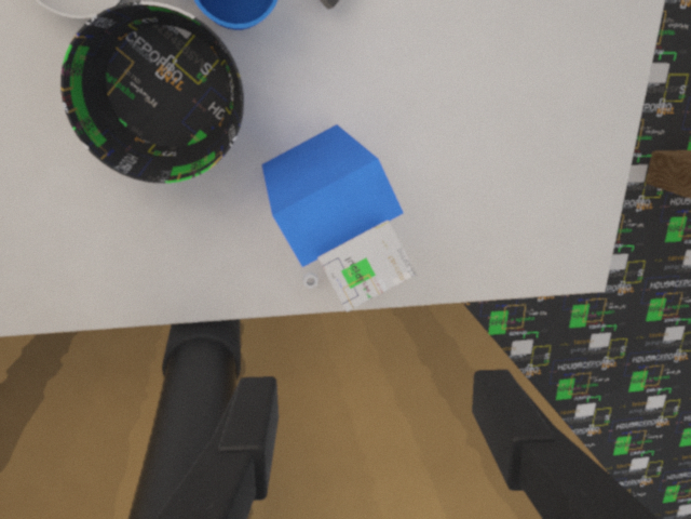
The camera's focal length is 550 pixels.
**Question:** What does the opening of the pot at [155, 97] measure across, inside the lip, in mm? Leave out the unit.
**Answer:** 141

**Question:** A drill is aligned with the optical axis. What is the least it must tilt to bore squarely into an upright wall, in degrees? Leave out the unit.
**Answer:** 66

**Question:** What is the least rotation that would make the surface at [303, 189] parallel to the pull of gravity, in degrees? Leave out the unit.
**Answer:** 0

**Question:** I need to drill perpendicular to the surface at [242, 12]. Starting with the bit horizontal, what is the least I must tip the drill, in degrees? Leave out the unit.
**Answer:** 90

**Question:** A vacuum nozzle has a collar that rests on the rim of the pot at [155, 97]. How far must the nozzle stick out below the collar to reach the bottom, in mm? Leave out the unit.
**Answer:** 94

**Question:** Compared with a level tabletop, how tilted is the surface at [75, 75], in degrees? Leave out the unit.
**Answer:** 87

